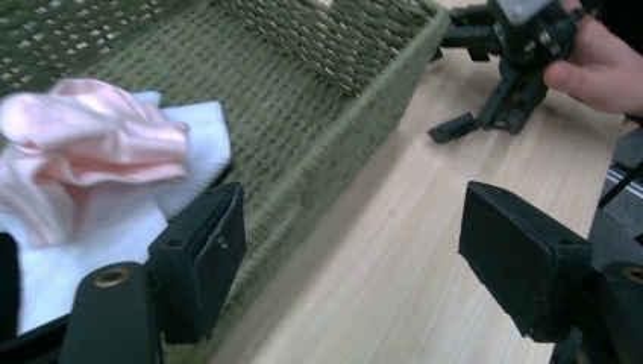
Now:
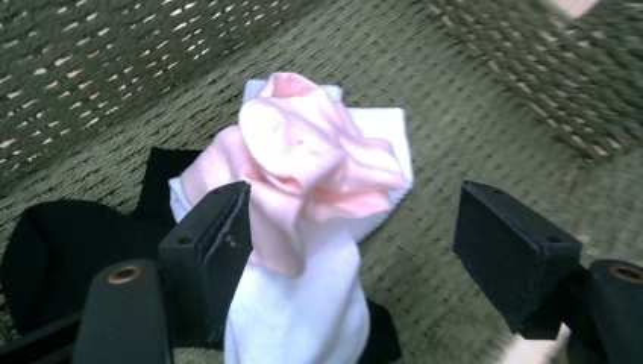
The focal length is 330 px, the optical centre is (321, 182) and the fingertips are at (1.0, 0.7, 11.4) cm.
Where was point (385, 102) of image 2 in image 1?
[208, 100]
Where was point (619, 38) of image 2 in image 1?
[356, 15]
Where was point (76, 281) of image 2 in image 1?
out of view
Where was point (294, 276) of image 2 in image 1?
[71, 240]
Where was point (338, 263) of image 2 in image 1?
[142, 229]
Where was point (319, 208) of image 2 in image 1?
[87, 173]
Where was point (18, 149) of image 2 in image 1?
out of view
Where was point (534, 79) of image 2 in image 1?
[330, 62]
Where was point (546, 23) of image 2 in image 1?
[317, 15]
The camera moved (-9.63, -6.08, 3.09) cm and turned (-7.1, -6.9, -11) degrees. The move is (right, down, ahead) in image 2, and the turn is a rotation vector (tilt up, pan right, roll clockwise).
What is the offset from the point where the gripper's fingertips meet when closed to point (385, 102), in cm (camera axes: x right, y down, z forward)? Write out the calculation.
In image 1: (208, 100)
Lens distortion: small
Corrected for the turn = (208, 100) rotated by (7.1, 6.9, 11) degrees = (268, 42)
Shift in x = 268 - 385 = -117 px
Pixels from centre = 268 - 321 = -53 px
Depth = (focal length · move right - pixels from centre · move ahead) / shift = (330 · (-9.63) - (-53) · 3.09) / (-117) = (-3177.9 - (-163.77)) / (-117) = -3014.13 / (-117) = 25.8 cm
Right of the camera = (x - centre x) · depth / focal length = (385 - 321) · 25.8 / 330 = 5.0 cm
Down from the camera = (y - centre y) · depth / focal length = (102 - 182) · 25.8 / 330 = -6.3 cm
From the fingertips = (right, down, depth) - fingertips = (5.0, -6.3, 25.8) - (1.0, 0.7, 11.4) = (4.0, -7.0, 14.4) cm
Would closing now pinch that exact spot? no
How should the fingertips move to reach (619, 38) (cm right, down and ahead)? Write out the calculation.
In image 1: (356, 15)
Lens distortion: small
Corrected for the turn = (356, 15) rotated by (7.1, 6.9, 11) degrees = (440, -30)
Shift in x = 440 - 619 = -179 px
Pixels from centre = 440 - 321 = 119 px
Depth = (focal length · move right - pixels from centre · move ahead) / shift = (330 · (-9.63) - 119 · 3.09) / (-179) = (-3177.9 - 367.71) / (-179) = -3545.61 / (-179) = 19.8 cm
Right of the camera = (x - centre x) · depth / focal length = (619 - 321) · 19.8 / 330 = 17.9 cm
Down from the camera = (y - centre y) · depth / focal length = (38 - 182) · 19.8 / 330 = -8.6 cm
From the fingertips = (right, down, depth) - fingertips = (17.9, -8.6, 19.8) - (1.0, 0.7, 11.4) = (16.9, -9.3, 8.4) cm
Would closing now pinch that exact spot? no
